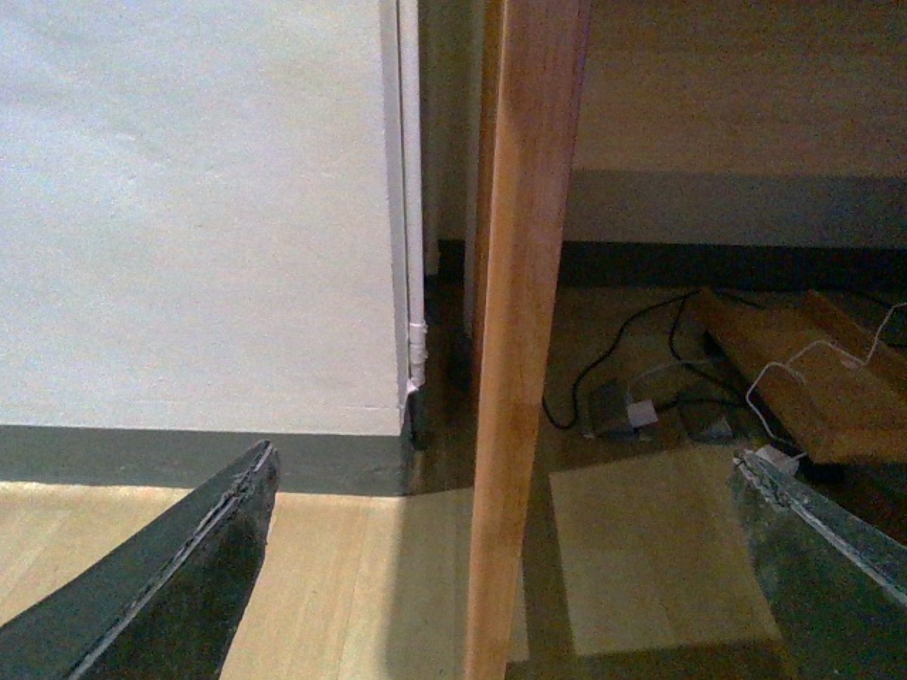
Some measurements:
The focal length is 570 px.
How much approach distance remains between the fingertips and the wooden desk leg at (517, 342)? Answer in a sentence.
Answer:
The axial distance from the jaws to the wooden desk leg at (517, 342) is 0.218 meters.
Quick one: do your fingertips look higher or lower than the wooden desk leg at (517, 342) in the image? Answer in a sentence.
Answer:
The fingertips are lower in the image.
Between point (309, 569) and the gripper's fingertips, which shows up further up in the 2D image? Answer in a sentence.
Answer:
In the 2D image, the gripper's fingertips appear further up.
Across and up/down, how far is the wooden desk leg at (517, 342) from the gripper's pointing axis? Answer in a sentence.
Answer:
Aligning the claw with the wooden desk leg at (517, 342) in the gripper frame takes 0.030 meters to the right and 0.097 meters down.
